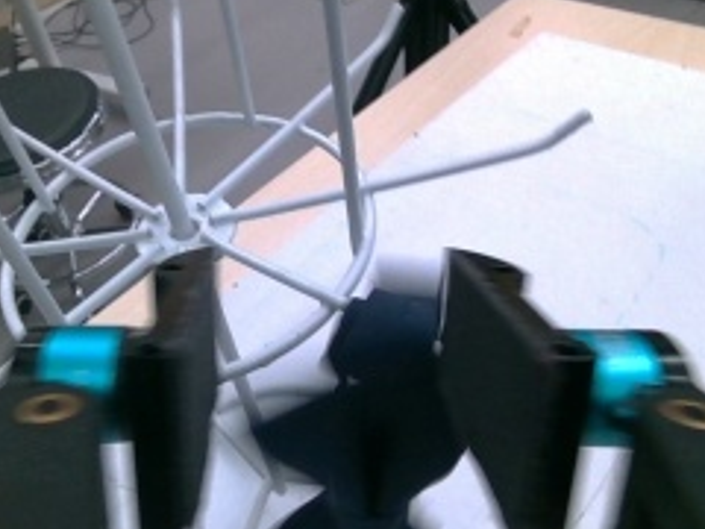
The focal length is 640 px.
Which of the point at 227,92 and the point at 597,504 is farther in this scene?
the point at 227,92

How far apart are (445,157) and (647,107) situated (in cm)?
16.5

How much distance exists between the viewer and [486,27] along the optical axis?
659mm

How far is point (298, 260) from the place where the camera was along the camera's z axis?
1.431ft

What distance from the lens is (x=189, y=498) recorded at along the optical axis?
3.18 inches

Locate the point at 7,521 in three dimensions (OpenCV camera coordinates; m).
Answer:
(-0.029, 0.021, 0.049)

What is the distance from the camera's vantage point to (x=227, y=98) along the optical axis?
1834 mm

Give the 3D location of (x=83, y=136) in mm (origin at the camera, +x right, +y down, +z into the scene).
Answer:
(-440, -209, 996)

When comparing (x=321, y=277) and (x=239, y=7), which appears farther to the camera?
(x=239, y=7)

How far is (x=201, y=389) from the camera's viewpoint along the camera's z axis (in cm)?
8.6

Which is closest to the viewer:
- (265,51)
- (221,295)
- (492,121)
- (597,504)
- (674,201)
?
(597,504)

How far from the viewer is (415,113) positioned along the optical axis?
55.8cm

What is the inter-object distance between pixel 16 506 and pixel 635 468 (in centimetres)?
6.3

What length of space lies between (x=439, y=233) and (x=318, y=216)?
0.284 feet

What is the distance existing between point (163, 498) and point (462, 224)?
0.389 m

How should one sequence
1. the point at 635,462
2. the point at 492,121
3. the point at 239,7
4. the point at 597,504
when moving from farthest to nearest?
1. the point at 239,7
2. the point at 492,121
3. the point at 597,504
4. the point at 635,462

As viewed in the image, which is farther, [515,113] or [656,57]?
[656,57]

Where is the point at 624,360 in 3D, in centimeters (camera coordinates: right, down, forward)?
(3.3, 1.2, 8.3)

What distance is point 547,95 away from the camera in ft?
1.798

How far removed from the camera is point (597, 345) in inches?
3.37

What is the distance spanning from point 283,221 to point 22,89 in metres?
0.845

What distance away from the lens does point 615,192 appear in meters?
0.463

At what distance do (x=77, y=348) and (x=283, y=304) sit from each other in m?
0.333
